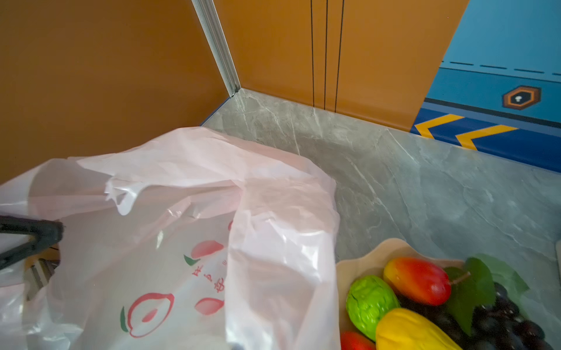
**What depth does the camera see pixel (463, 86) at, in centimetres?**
Estimated at 38.4 cm.

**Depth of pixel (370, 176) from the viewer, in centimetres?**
It's about 44.0 cm away.

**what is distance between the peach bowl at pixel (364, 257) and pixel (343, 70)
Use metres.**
Around 0.415 m.

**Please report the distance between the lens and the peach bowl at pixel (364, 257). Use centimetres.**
I'd say 30.6 cm.

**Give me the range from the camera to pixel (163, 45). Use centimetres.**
About 54.3 cm.

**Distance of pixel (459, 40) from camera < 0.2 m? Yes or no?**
No.

